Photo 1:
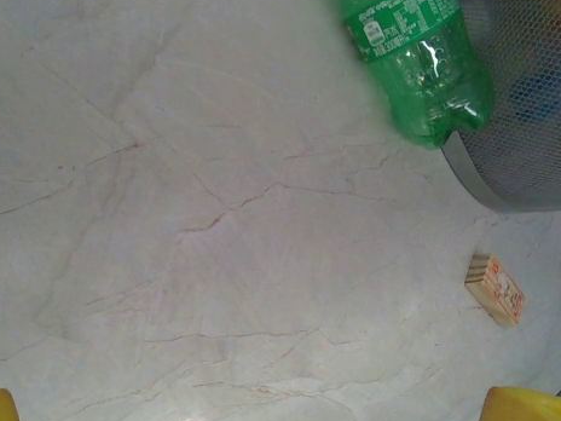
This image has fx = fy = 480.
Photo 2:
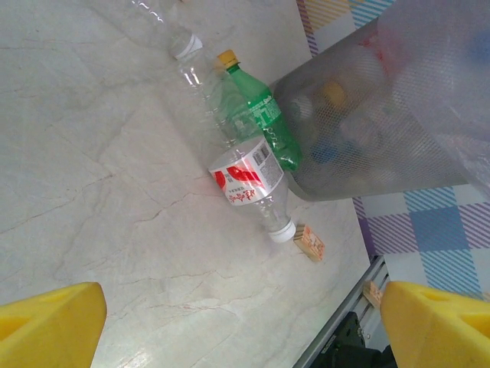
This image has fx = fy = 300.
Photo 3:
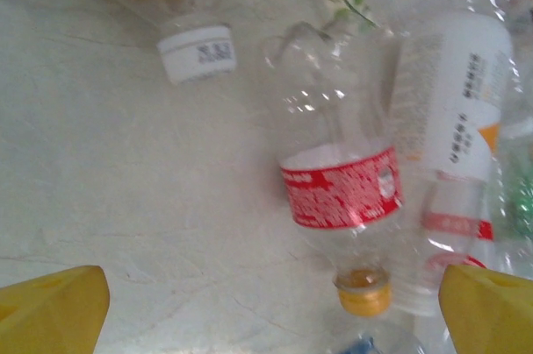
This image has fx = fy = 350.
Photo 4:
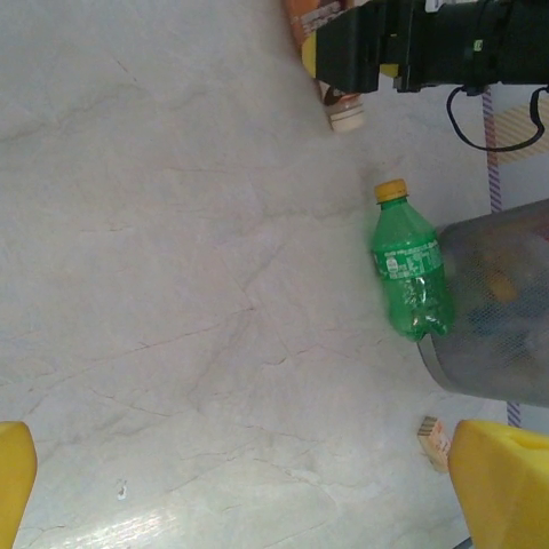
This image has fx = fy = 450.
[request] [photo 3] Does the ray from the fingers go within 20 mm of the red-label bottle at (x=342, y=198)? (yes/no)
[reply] No.
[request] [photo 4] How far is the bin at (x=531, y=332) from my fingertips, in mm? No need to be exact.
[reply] 413
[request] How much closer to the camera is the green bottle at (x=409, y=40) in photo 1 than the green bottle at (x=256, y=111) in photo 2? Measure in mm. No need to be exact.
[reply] 64
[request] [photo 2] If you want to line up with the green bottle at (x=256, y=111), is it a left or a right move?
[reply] right
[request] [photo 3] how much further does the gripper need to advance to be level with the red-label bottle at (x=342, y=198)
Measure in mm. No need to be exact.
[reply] 67
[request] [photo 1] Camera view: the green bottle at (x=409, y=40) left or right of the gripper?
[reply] right
